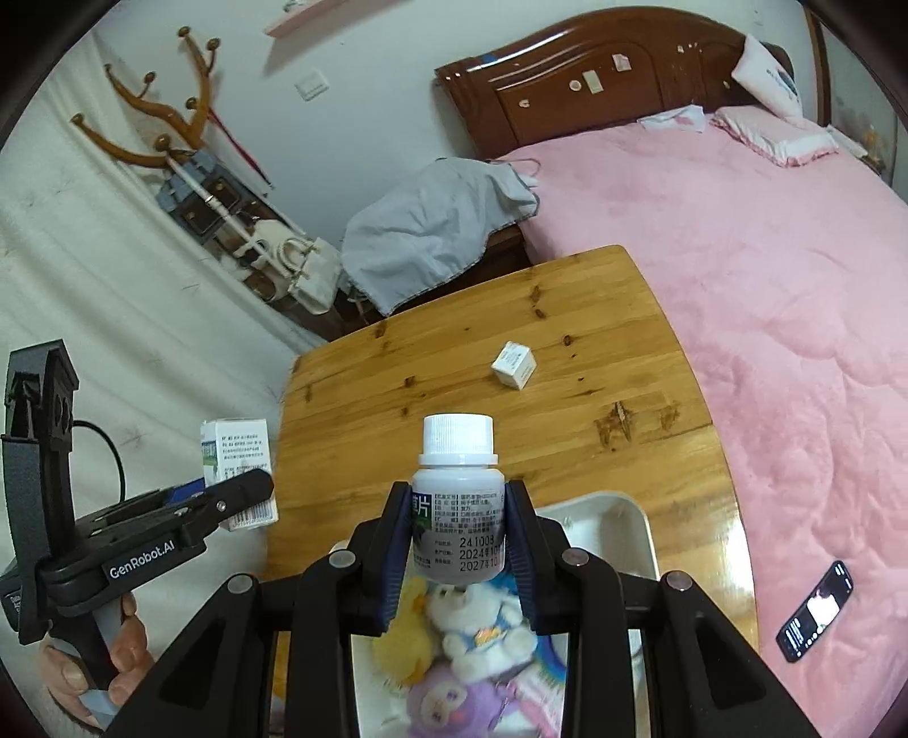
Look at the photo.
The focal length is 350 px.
**How far is the bottle at (458, 485) from the grey cloth at (430, 229) in inches? Return JSON.**
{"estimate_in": 35.3}

**Can you estimate how wide the bottle at (458, 485) actually is in inches? Return JSON.**
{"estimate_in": 1.1}

**the depth at the grey cloth at (430, 229) in inches? Return JSON.**
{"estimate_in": 33.6}

